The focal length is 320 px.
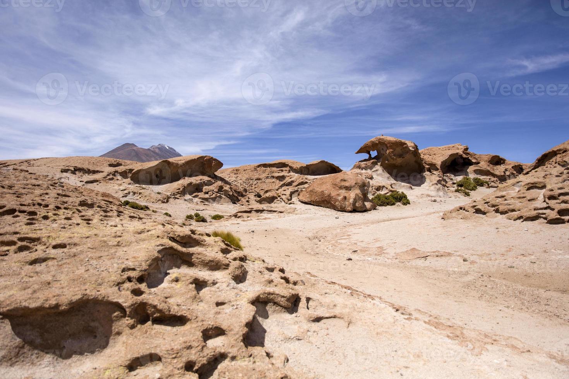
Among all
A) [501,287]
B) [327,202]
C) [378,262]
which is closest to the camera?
[501,287]

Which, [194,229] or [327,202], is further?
[327,202]

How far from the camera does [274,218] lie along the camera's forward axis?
16.2 m

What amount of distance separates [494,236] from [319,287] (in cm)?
679

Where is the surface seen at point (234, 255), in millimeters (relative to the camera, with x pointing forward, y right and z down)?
(4758, -746, 995)

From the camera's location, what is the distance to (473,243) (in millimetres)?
8805

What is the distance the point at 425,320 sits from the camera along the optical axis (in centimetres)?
443

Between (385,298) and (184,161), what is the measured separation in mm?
21314

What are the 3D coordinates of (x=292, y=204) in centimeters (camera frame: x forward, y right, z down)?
(1950, 49, 92)

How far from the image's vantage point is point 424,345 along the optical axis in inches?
147

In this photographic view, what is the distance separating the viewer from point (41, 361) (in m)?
2.62

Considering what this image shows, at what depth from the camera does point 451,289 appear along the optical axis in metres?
6.40

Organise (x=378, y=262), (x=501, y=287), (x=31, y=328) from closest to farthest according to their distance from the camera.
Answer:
(x=31, y=328) < (x=501, y=287) < (x=378, y=262)

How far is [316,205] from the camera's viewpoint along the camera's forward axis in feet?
62.1

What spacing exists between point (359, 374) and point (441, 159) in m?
28.7

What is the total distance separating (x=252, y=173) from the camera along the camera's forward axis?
105 ft

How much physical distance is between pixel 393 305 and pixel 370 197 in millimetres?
16643

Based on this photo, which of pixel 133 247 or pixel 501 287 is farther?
pixel 501 287

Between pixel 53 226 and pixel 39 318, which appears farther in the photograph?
pixel 53 226

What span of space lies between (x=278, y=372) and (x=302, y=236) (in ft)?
31.5

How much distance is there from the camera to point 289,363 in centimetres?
317

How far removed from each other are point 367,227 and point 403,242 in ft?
8.93

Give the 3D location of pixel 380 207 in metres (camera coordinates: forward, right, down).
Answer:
(18.41, 5.58, 1.07)
